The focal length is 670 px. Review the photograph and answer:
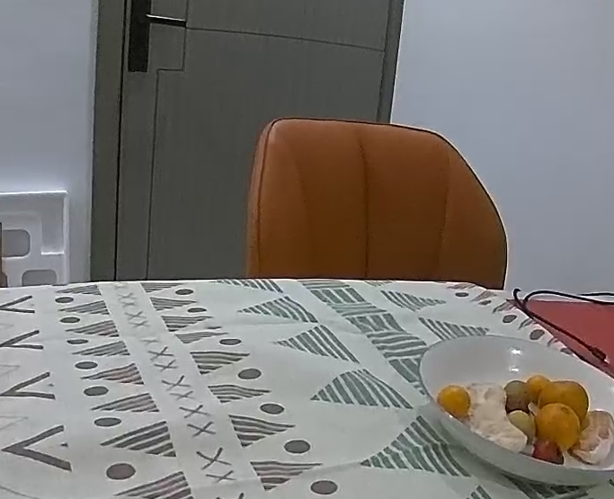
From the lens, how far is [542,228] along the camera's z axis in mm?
1443

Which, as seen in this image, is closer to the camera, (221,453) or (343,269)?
(221,453)

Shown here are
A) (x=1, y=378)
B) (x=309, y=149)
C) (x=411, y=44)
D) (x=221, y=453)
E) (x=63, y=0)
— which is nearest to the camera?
(x=221, y=453)

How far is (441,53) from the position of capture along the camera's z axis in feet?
5.906

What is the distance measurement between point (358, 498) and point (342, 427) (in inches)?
3.19

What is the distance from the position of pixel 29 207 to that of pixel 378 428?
4.994ft

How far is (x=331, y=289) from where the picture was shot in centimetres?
75.4

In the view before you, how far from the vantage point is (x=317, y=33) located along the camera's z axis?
1.918 metres

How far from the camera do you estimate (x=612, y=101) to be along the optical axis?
1.221 m

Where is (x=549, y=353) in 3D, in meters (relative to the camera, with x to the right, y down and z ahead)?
(0.225, 0.087, 0.583)

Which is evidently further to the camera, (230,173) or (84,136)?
(230,173)

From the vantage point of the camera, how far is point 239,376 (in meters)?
0.524

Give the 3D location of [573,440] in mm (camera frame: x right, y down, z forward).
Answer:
(210, 136, 471)

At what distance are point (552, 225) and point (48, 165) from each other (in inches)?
51.33

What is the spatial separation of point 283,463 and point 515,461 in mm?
158

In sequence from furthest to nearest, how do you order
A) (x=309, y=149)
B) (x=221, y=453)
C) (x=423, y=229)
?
(x=423, y=229) → (x=309, y=149) → (x=221, y=453)

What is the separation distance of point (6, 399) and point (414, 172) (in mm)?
805

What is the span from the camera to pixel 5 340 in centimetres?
53.5

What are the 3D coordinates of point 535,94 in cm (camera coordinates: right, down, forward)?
(52.7, -36.4, 144.9)

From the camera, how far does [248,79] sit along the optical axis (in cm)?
188.7

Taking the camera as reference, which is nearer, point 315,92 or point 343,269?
point 343,269

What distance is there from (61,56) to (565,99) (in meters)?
1.261

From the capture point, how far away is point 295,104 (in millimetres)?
1960
